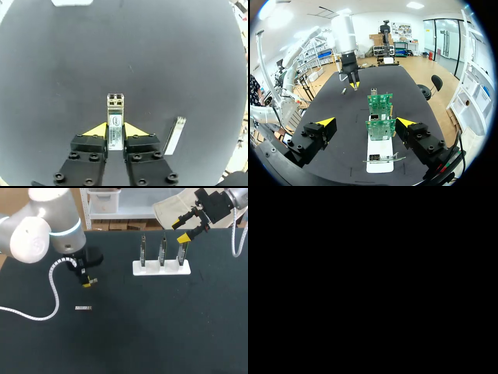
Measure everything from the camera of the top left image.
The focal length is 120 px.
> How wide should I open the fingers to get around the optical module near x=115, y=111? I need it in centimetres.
~1.6cm
